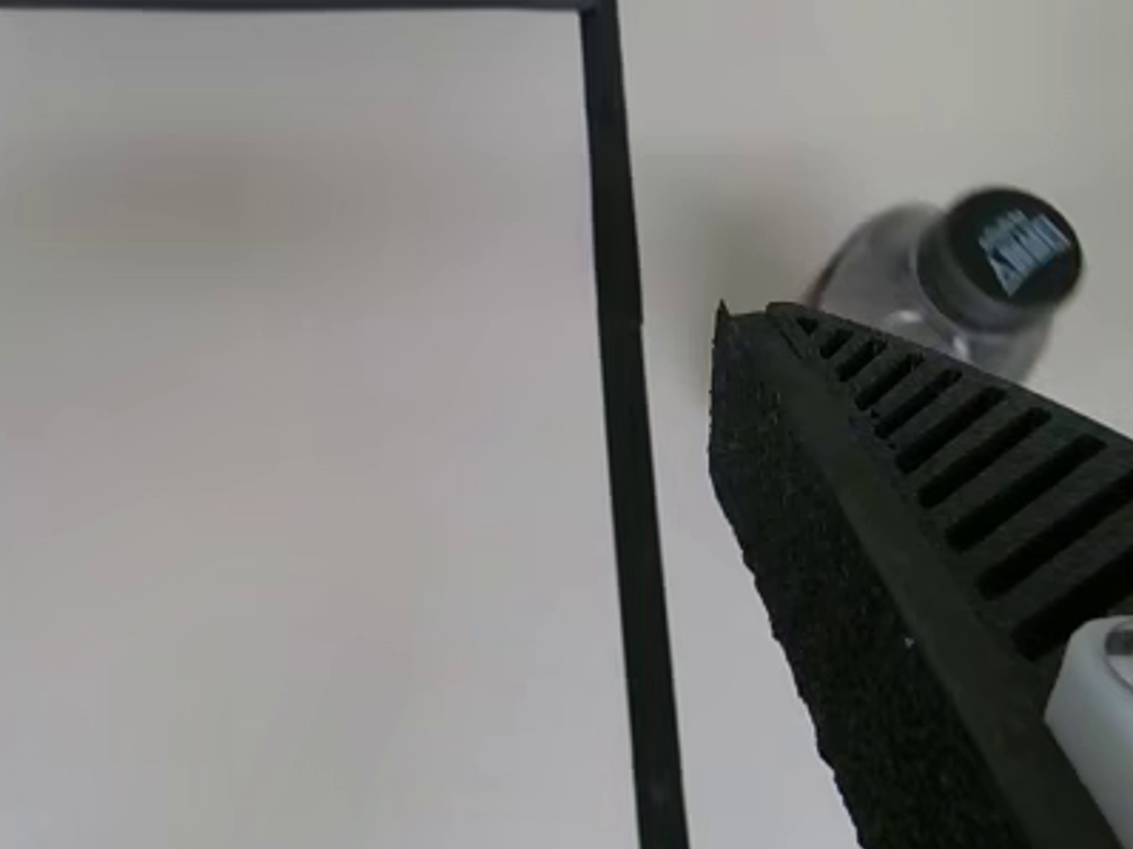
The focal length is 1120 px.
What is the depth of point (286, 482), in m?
0.437
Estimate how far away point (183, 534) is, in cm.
42.7
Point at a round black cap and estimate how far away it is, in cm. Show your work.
Pixel: (1000, 260)
Edges: (946, 314), (1053, 208)
Size in pixels = sqrt((1053 - 946)^2 + (314 - 208)^2) = 151 px
Real size: about 4.3 cm
Distance = focal length * real size / size in pixels = 1120 * 4.3 / 151 = 31.9 cm
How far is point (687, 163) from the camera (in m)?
0.505
